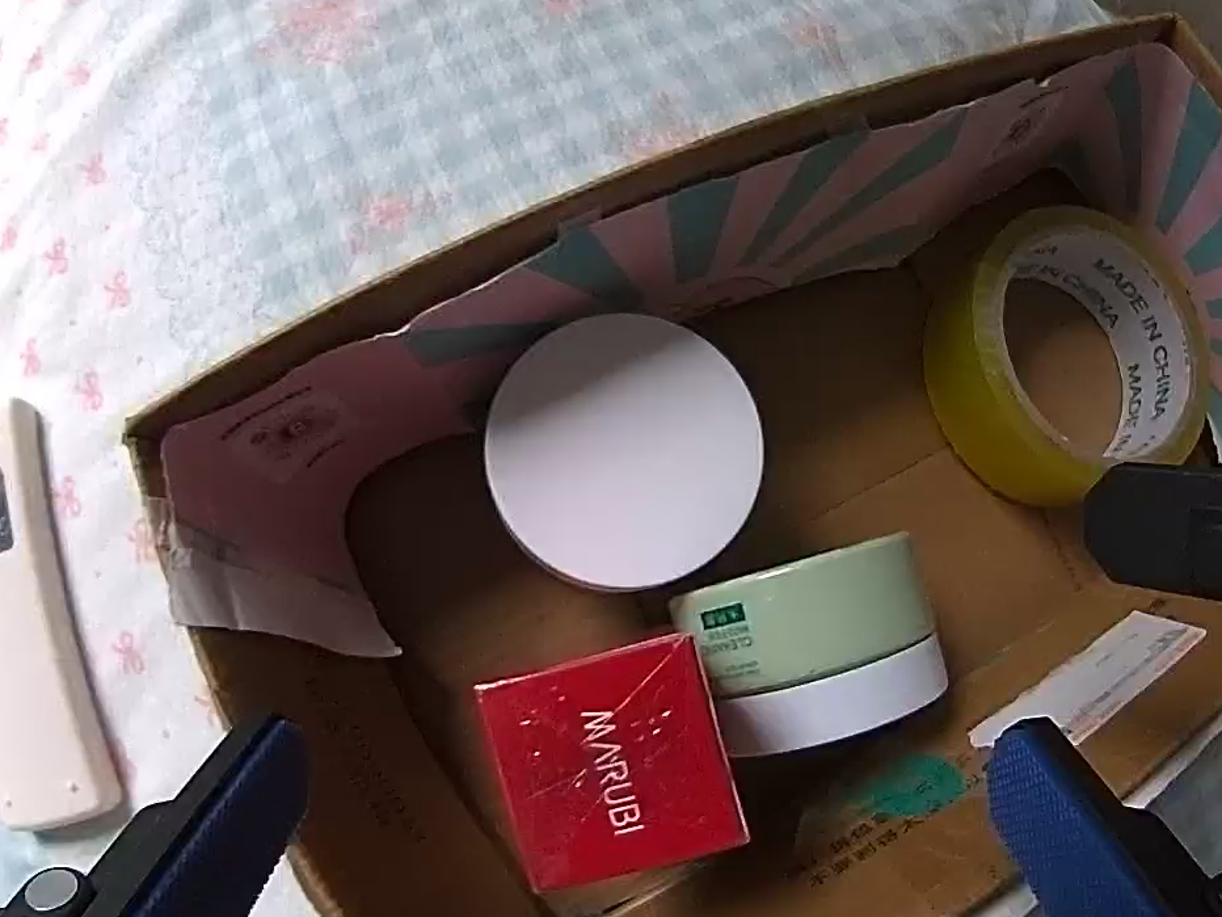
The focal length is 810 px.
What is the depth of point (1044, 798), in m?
0.094
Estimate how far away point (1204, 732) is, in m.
0.151
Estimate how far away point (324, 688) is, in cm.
18.0
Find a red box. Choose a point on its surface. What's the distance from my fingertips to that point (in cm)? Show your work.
Where the fingertips would meet: pixel (653, 699), depth ≈ 13.1 cm
Red box: pixel (611, 762), depth ≈ 13.7 cm
Ahead = object depth − fingertip depth = 13.7 − 13.1 = 0.6 cm
Right of the fingertips ≈ -0.7 cm
Down from the fingertips ≈ 1.4 cm
Straight-line distance = √(ahead² + right² + down²) = √(0.6² + (-0.7)² + 1.4²) = 1.7 cm
